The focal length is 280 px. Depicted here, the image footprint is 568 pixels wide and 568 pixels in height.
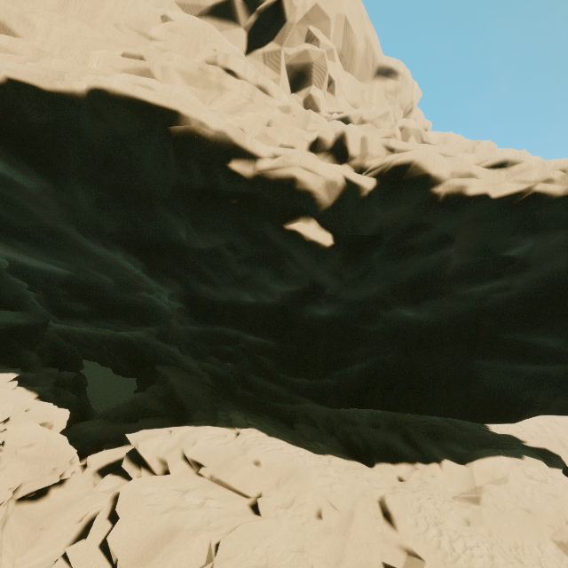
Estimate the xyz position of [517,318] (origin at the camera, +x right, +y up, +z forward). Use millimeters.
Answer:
(7314, -1069, 8883)

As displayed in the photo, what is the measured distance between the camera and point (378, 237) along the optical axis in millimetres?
7684

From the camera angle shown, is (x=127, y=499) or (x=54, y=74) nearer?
(x=127, y=499)

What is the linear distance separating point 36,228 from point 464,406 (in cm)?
1674

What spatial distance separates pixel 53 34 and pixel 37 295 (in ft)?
32.5

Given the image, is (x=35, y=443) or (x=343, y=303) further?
(x=343, y=303)

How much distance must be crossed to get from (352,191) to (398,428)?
34.2 ft

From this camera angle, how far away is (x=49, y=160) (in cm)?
666

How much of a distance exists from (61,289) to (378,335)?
12522 millimetres

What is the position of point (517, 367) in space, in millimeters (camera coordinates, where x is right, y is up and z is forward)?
(8382, -3006, 10180)

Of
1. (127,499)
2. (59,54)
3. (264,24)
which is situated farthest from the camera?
(264,24)

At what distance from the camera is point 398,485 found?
8406 millimetres

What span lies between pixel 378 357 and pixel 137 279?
31.0ft

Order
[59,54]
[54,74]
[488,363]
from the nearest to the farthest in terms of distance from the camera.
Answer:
[54,74]
[59,54]
[488,363]

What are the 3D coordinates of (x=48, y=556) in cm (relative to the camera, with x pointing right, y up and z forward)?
(-446, -516, 537)

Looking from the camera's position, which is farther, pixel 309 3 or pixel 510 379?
pixel 309 3

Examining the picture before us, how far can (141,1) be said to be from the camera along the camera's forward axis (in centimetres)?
1043

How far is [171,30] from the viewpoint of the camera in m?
10.4

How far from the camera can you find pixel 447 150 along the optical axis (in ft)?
25.6

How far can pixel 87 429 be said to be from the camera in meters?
10.4

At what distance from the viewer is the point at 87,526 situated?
593 centimetres

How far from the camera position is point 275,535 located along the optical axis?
5.15m

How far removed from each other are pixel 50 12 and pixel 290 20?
13.4 meters
